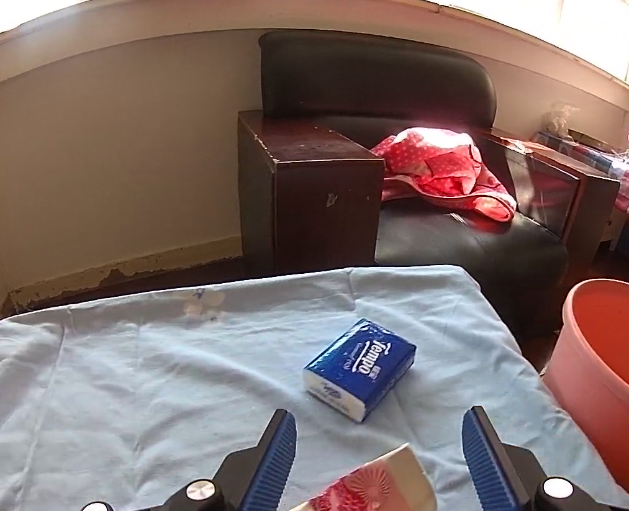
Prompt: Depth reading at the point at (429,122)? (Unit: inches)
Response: That's 44.8 inches.

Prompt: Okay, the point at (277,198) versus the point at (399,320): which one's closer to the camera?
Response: Closer: the point at (399,320)

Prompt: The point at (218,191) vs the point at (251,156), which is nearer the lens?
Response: The point at (251,156).

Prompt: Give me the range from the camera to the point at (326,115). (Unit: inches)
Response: It's roughly 41.5 inches from the lens.

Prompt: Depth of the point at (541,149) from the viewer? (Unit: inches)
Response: It's roughly 37.8 inches from the lens.

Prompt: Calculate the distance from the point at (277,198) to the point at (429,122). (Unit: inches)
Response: Around 30.1 inches.

